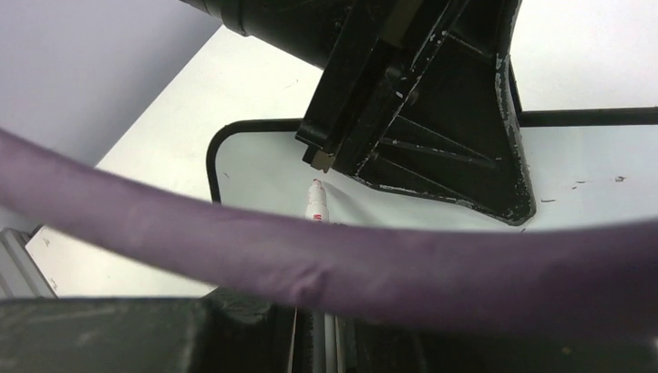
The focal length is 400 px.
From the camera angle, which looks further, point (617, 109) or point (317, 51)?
point (617, 109)

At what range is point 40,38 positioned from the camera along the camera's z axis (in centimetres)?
47.4

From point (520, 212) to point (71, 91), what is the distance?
582mm

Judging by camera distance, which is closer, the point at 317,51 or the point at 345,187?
the point at 317,51

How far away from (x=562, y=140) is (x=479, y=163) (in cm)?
3.8

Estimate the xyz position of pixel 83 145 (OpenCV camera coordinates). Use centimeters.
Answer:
(-36.5, -6.1, 57.8)

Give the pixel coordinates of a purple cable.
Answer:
[323,263]

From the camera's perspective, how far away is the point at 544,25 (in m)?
0.433

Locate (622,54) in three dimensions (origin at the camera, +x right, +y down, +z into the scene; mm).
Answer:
(288, -130, 388)

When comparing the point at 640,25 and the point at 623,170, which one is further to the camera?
the point at 640,25

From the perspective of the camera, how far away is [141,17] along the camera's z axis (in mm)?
553

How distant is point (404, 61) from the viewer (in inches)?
4.52

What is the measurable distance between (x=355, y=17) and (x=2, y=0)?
1.709 feet

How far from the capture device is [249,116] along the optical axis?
50.6 centimetres

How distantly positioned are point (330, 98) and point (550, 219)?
11.2cm

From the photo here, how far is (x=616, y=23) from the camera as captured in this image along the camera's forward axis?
1.332ft

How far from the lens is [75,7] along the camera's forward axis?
0.486 meters

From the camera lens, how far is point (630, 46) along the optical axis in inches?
15.32

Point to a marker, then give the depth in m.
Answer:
(315, 198), 0.169 m
